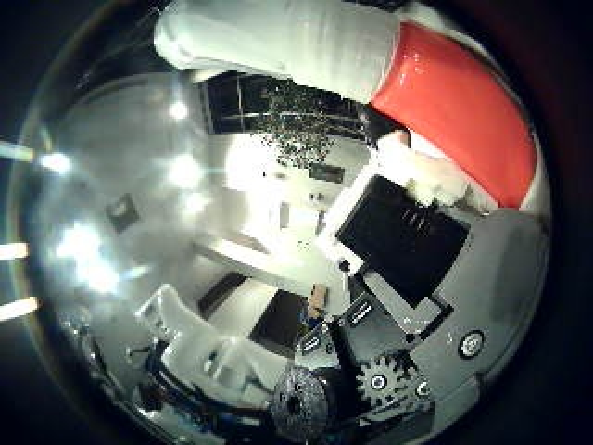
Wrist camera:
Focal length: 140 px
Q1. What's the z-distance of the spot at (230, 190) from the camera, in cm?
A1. Roughly 403 cm.

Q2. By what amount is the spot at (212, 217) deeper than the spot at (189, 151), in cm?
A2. Roughly 122 cm.

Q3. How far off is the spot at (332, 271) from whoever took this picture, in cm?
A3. Roughly 305 cm.

